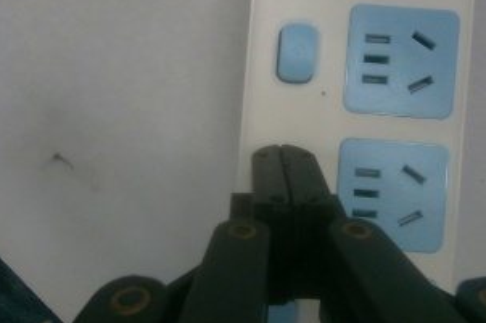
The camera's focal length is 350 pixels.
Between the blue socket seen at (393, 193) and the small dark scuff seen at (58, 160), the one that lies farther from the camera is the small dark scuff.
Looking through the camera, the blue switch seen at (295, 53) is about 10.8 centimetres away.
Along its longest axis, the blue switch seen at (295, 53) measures 1.8 centimetres.
